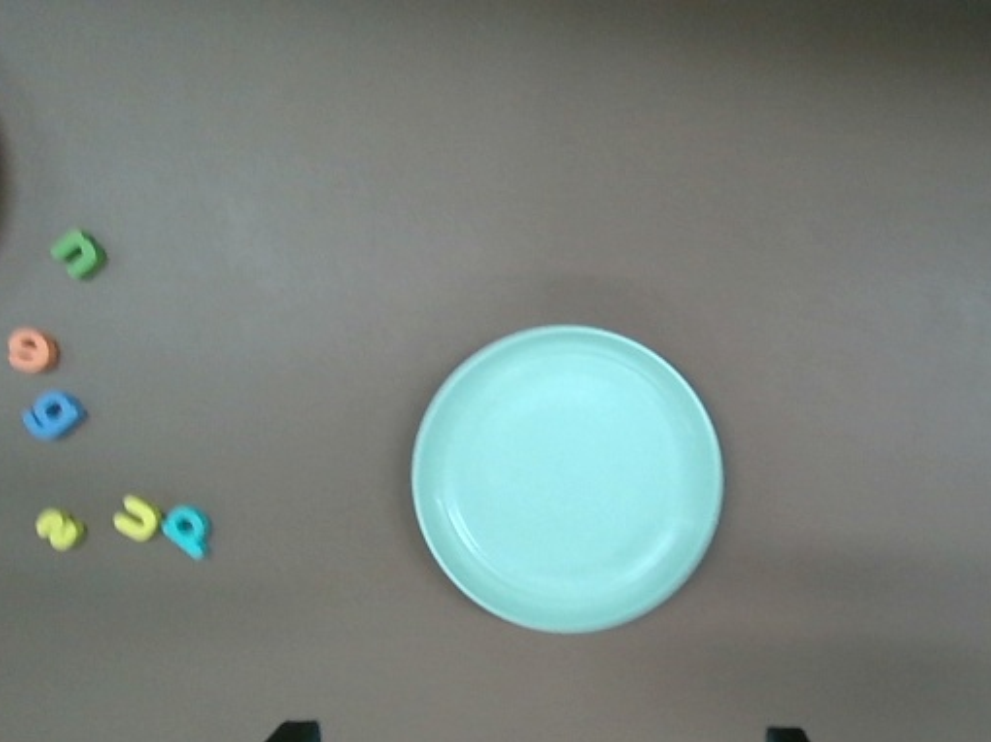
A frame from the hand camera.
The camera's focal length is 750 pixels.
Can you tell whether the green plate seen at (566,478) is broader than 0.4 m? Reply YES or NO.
NO
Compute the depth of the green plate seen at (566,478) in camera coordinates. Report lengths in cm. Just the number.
50.5
